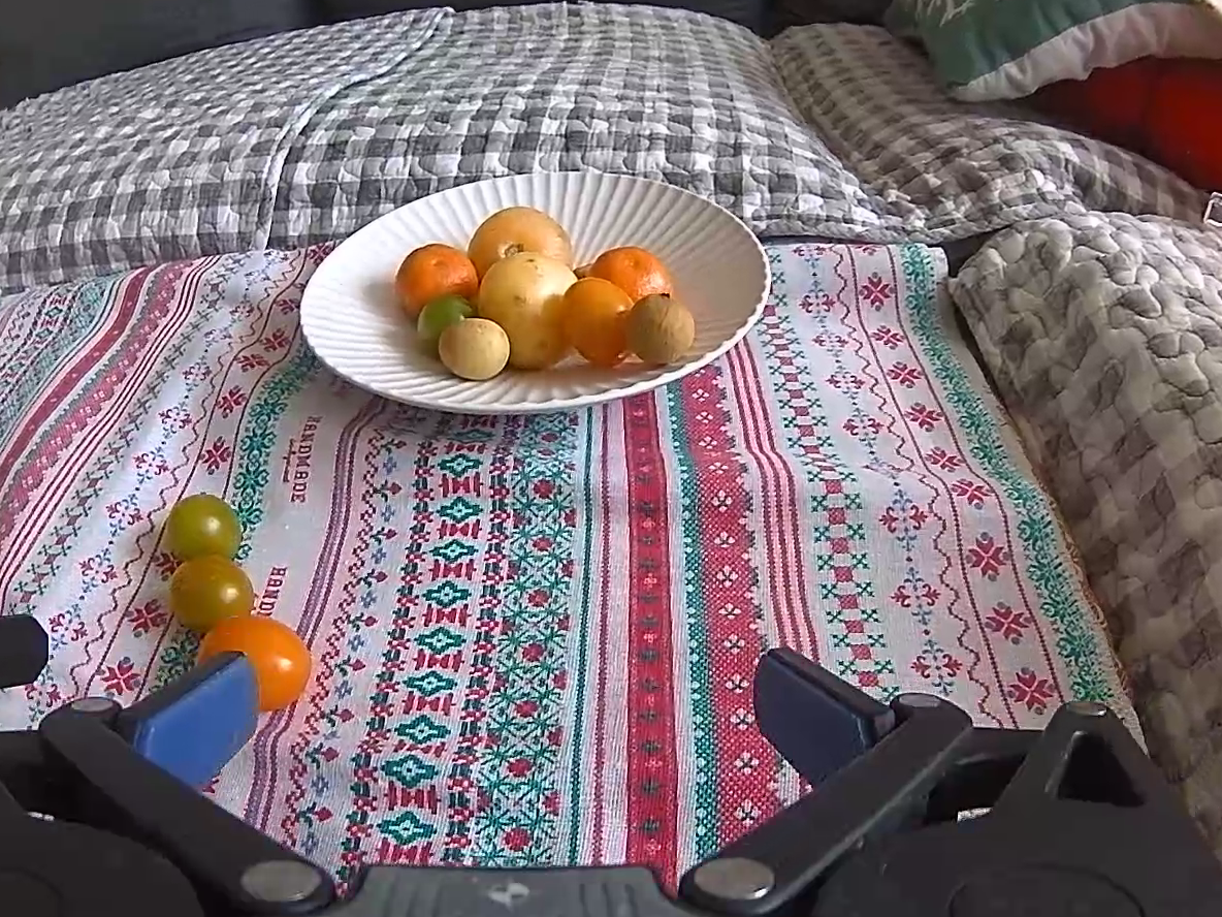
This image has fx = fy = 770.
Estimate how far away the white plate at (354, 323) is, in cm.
34.0
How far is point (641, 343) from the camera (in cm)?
27.7
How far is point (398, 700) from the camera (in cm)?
23.0
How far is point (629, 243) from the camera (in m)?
0.379
